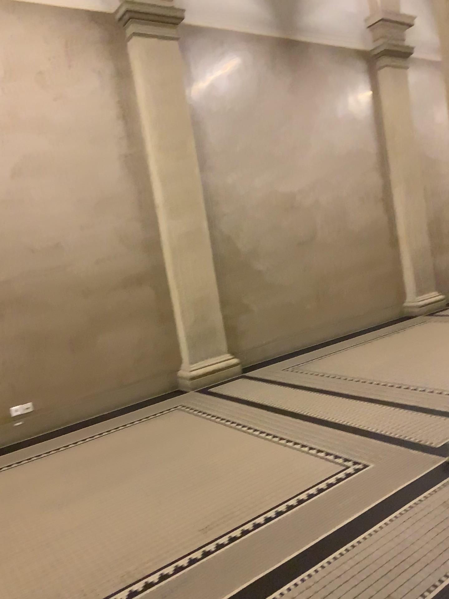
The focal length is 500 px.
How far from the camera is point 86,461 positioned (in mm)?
3955

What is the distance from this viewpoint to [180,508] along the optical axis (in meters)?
2.93

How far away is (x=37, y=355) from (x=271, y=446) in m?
2.58

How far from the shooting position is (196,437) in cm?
409

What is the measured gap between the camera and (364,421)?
12.6 ft

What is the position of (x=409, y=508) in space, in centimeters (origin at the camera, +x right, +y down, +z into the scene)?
(94, 108, 251)

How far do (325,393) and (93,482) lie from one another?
222 cm

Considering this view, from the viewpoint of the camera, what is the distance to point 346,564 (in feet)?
7.17

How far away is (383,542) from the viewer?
89.5 inches

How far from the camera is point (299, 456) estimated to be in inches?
134

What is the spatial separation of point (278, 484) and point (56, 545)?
4.28 ft

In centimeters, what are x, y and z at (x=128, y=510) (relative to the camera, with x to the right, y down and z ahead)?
(-57, 131, 301)

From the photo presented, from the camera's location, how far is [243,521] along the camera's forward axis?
266 cm

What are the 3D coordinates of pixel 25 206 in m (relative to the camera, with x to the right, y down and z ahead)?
(-1.94, -0.85, 4.89)

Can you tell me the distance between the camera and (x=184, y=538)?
258 centimetres
